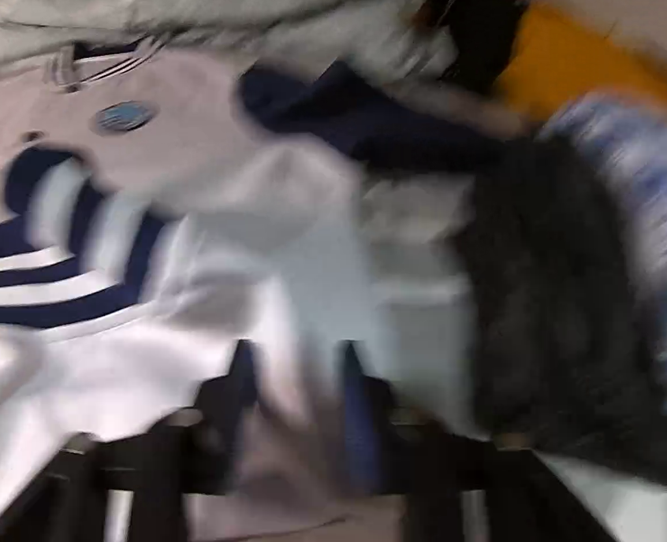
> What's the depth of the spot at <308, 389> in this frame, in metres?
The depth is 0.144 m.
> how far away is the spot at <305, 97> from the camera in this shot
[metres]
Approximately 0.320 m.
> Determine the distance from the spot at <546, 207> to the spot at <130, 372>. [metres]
Looks like 0.211 m.
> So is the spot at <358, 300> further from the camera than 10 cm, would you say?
Yes
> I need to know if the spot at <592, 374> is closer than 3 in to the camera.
No
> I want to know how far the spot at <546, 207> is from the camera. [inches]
The camera is 6.0 in from the spot at <546, 207>.
